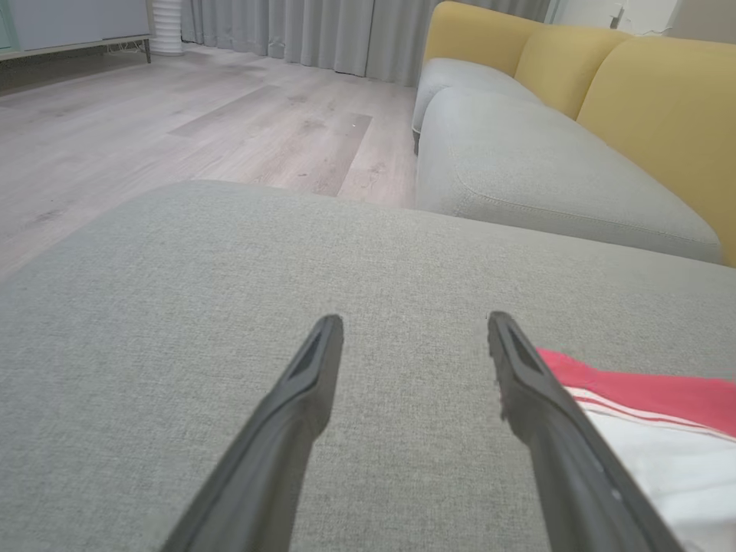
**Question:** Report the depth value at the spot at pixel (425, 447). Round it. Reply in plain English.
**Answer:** Close to 19 centimetres.

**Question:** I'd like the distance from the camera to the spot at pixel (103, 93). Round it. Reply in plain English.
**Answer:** It's 193 centimetres away.

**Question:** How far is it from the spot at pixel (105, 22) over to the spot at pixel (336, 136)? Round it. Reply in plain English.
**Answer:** Around 148 centimetres.

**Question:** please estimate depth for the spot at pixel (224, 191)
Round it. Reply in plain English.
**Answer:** 45 centimetres, roughly.

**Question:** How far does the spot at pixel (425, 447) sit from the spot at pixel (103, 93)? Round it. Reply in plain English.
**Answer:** Roughly 237 centimetres in a straight line.

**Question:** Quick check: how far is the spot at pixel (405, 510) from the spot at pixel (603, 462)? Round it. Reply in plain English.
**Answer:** approx 14 centimetres

